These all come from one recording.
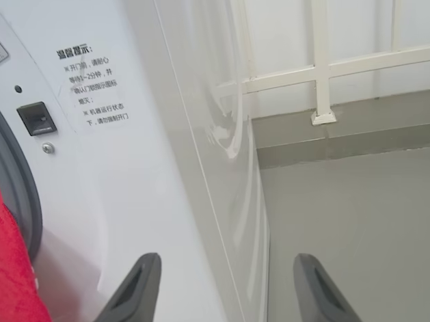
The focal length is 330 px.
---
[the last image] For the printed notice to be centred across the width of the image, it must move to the right.
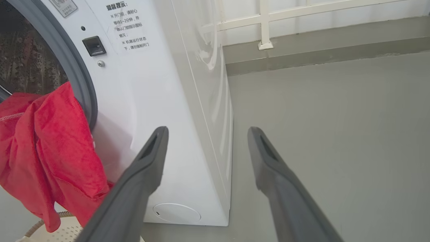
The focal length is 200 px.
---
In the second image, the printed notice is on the left.
